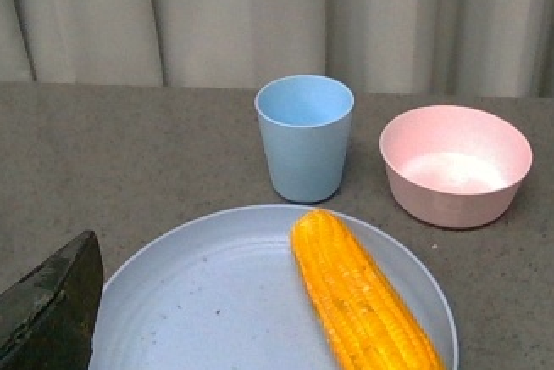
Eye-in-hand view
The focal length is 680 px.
Please say distance from gripper finger tip until the corn. Roughly is fine. Tell me briefly.
=> roughly 288 millimetres
